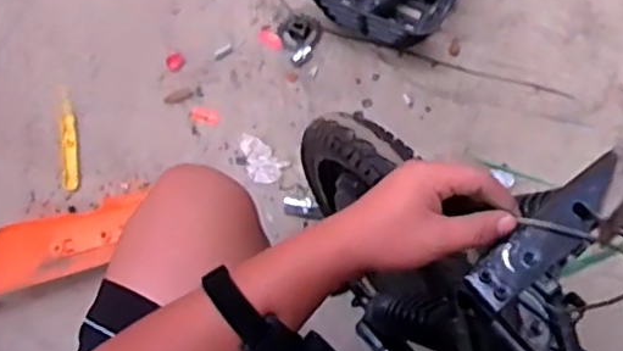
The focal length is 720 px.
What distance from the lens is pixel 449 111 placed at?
1.305 m

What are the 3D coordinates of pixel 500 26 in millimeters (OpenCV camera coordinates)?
(361, -286, 1401)

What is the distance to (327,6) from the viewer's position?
1359 millimetres

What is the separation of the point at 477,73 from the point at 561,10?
0.227 meters

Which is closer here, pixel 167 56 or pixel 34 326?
pixel 34 326

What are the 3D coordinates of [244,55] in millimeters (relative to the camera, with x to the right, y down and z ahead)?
(-127, -227, 1354)

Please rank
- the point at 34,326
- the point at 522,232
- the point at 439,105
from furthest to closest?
the point at 439,105
the point at 34,326
the point at 522,232

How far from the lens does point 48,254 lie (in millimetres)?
1179

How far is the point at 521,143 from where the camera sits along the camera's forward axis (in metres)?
1.281

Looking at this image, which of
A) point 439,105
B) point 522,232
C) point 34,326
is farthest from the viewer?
point 439,105

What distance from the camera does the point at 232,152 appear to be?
1279mm

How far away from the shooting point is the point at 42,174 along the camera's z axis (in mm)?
1252

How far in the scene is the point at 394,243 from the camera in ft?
1.731

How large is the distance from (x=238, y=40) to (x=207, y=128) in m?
0.196

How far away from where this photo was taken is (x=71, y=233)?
1201mm

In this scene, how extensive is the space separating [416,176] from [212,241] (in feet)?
0.639

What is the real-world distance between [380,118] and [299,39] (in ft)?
0.734

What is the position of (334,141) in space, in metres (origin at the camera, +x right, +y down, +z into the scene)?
(0.028, -0.041, 0.894)

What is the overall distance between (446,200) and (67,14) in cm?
106.4

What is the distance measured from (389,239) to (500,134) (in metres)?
0.814

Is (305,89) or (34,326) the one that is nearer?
(34,326)

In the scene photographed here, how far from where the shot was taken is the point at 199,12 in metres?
1.406

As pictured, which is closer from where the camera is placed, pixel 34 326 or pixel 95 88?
pixel 34 326
